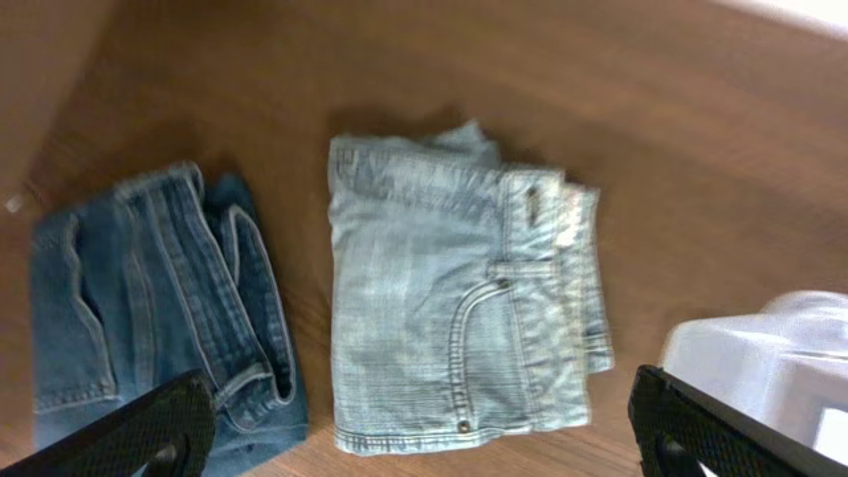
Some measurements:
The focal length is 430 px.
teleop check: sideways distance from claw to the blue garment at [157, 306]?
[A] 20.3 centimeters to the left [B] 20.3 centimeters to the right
A
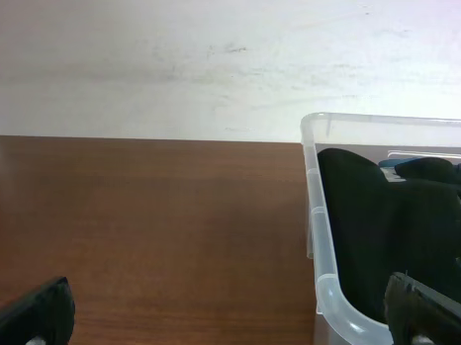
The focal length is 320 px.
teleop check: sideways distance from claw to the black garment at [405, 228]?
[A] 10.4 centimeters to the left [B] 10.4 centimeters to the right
B
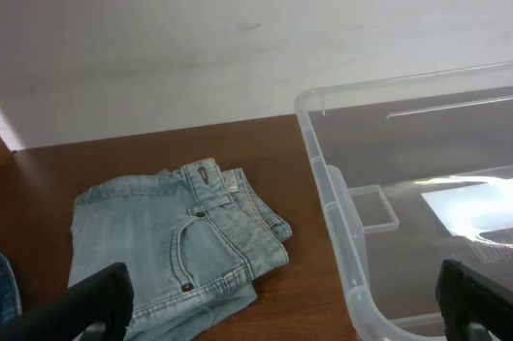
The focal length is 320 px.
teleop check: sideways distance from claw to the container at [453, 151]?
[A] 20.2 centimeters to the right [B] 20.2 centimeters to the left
A
